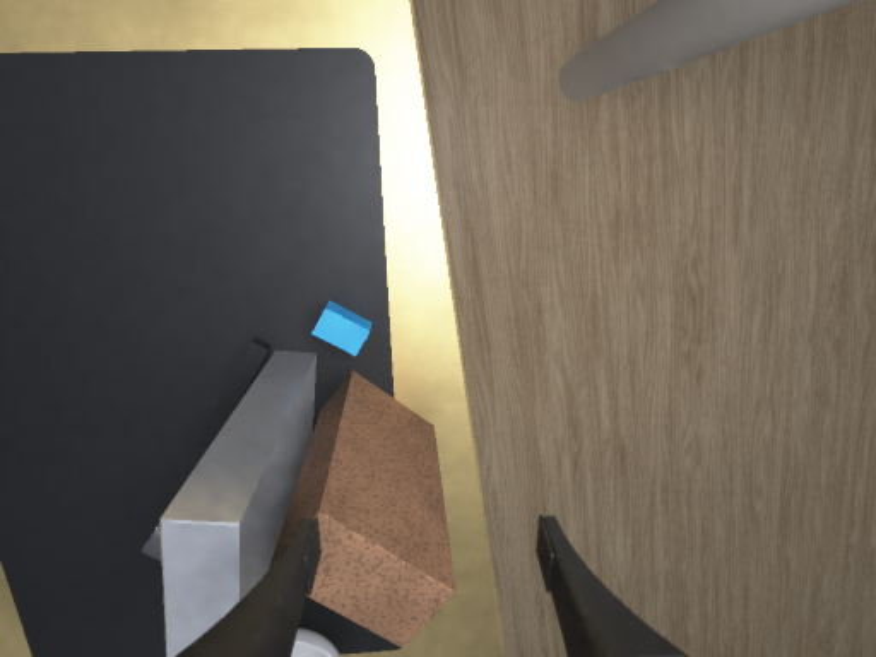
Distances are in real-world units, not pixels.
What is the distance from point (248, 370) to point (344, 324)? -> 3.0 inches
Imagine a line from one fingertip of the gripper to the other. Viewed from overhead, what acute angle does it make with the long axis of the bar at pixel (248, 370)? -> 59°
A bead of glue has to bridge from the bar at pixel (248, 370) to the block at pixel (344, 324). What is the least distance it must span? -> 1.3 inches
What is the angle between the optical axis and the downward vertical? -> 17°
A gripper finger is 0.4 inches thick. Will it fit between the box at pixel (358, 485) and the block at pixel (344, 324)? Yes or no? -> yes
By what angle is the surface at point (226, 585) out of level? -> 0°
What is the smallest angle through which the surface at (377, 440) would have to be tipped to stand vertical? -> 0°
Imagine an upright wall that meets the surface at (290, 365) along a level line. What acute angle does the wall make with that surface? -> 0°
